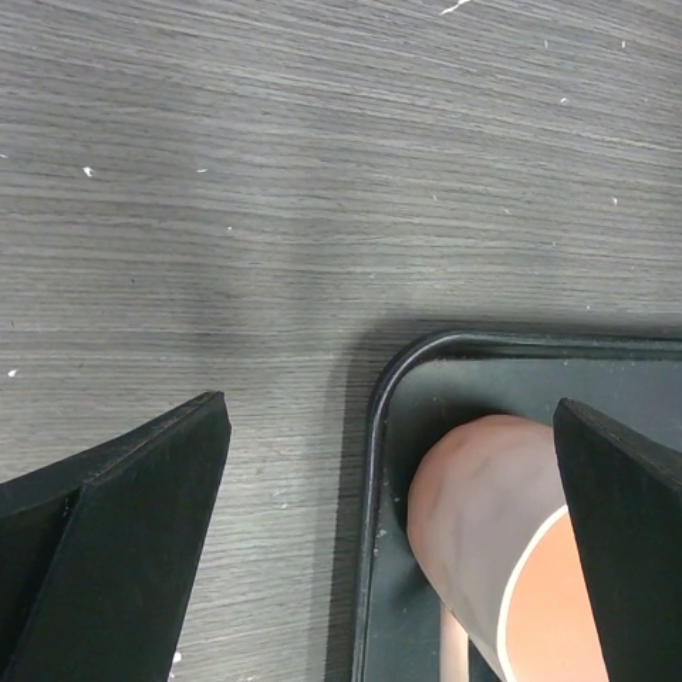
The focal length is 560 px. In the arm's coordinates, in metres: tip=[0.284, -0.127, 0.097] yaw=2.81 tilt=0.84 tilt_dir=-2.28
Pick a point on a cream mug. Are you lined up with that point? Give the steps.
Cream mug: at (490, 536)
Going straight down, the gripper lands at: (313, 363)
Gap right in the image ≈ 0.040 m
Gap up in the image ≈ -0.050 m
Image right, in the arm's axes = (cos(yaw), sin(yaw)) = (cos(2.81), sin(2.81)) = (-0.946, 0.326)
Image up, in the arm's axes = (-sin(yaw), cos(yaw)) = (-0.326, -0.946)
Move = gap right × image right + gap up × image up = 0.040 × (-0.946, 0.326) + (-0.050) × (-0.326, -0.946) = (-0.022, 0.060) m
Target = tip + move = (0.284, -0.127) + (-0.022, 0.060) = (0.262, -0.067) m
Distance to move = √((-0.022)² + 0.060²) = 0.064 m
Lined up (within 0.02 m)? 0.064 ≥ 0.02, so no
